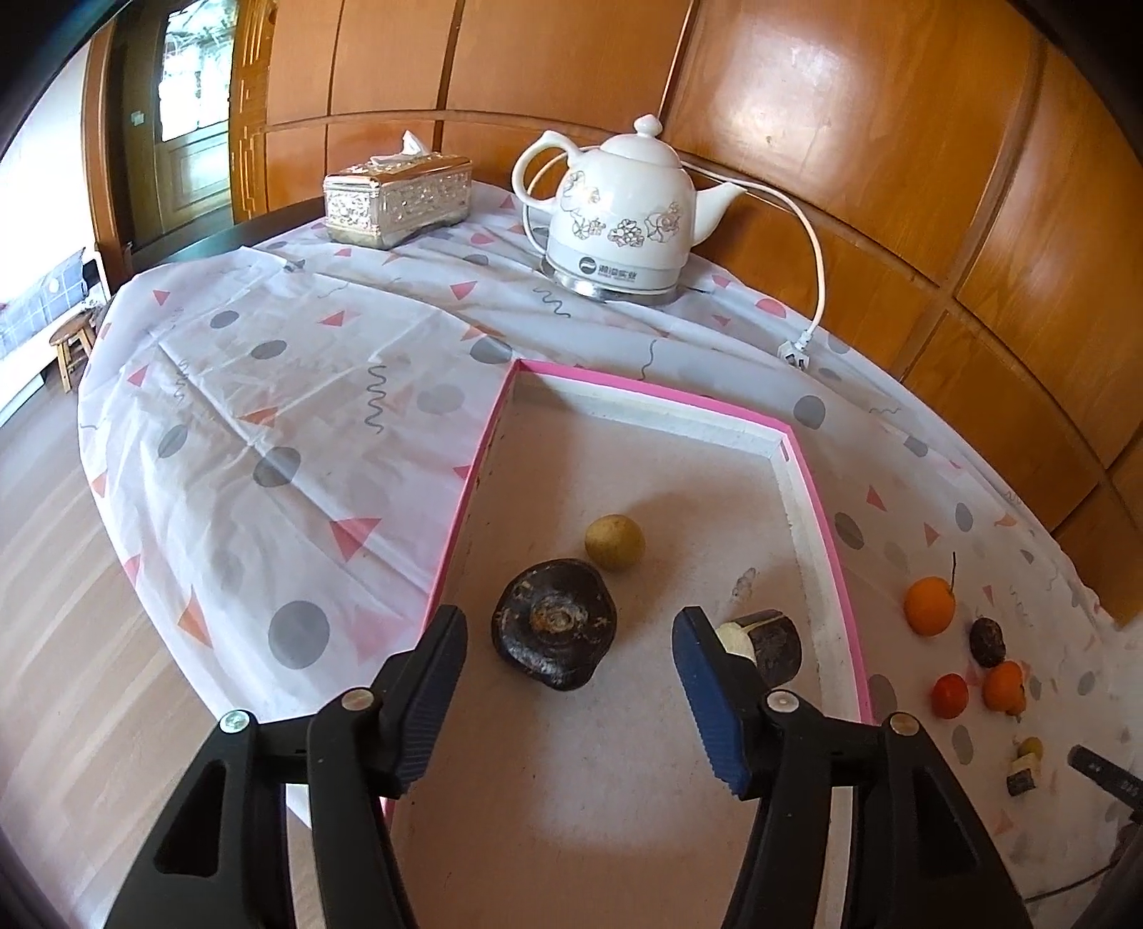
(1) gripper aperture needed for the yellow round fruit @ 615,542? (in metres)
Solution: 0.027 metres
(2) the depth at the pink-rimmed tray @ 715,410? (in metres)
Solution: 0.265 metres
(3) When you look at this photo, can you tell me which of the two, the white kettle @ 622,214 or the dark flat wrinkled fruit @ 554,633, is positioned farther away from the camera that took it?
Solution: the white kettle
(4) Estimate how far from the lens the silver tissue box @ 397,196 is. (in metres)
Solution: 0.384 metres
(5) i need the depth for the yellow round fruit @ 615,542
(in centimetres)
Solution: 19.0 centimetres
